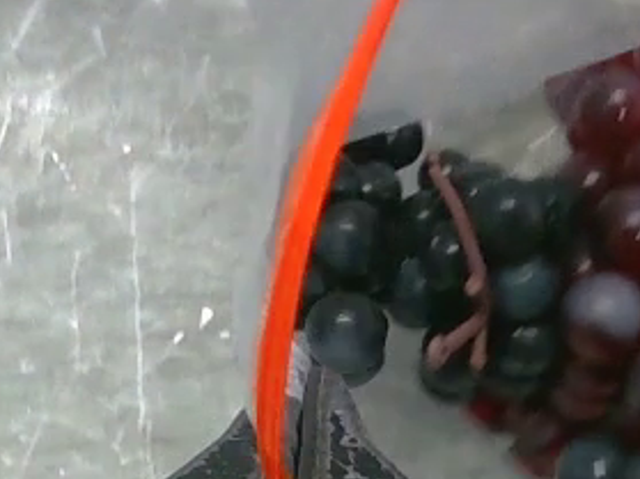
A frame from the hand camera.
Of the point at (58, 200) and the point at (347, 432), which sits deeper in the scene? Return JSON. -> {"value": "point at (58, 200)"}
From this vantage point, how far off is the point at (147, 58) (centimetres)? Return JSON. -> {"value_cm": 36}
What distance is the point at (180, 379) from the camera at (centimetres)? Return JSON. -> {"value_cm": 34}
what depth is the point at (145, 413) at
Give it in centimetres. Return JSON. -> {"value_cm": 33}
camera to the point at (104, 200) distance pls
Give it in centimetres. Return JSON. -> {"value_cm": 35}
